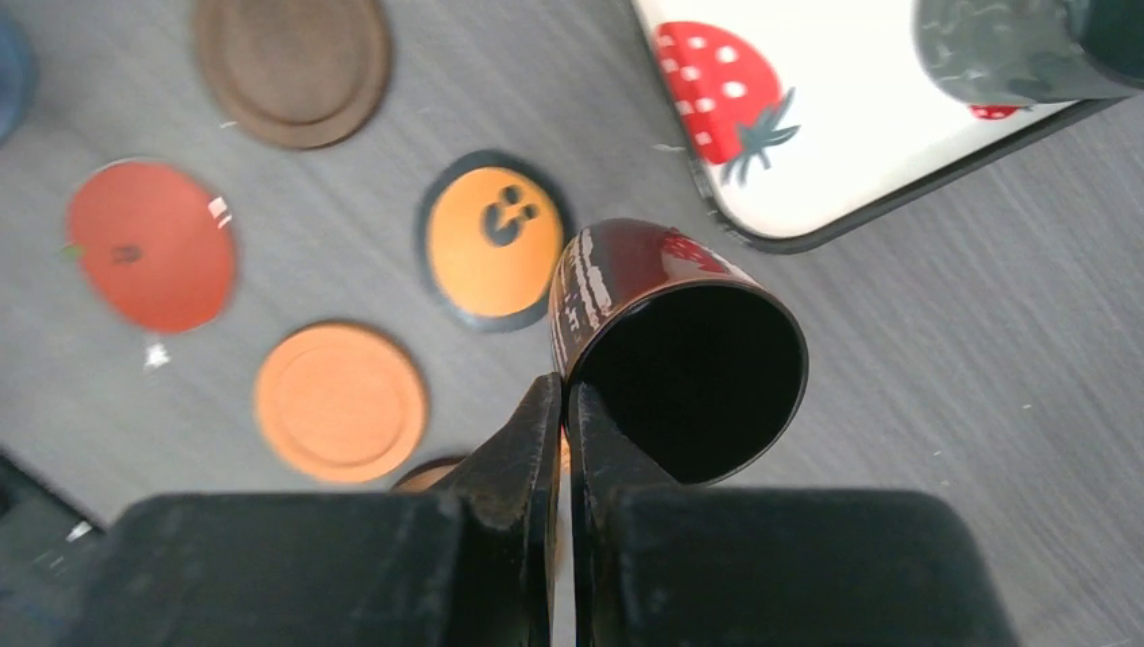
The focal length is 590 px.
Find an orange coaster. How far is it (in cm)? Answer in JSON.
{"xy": [339, 390], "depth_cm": 30.8}
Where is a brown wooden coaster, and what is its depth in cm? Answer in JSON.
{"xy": [292, 53], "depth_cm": 26.8}
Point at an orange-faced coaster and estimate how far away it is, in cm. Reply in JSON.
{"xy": [494, 228], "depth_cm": 29.6}
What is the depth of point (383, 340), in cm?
30.5
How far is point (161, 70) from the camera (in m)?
0.272
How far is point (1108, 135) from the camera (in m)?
0.305
